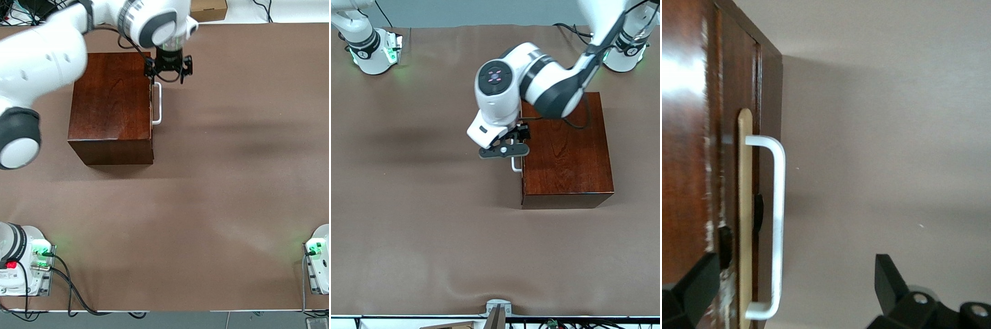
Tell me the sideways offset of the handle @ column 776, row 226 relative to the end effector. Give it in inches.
left by 0.8
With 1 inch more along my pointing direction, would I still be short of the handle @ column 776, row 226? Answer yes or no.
yes
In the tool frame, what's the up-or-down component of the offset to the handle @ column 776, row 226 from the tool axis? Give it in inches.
up by 0.3
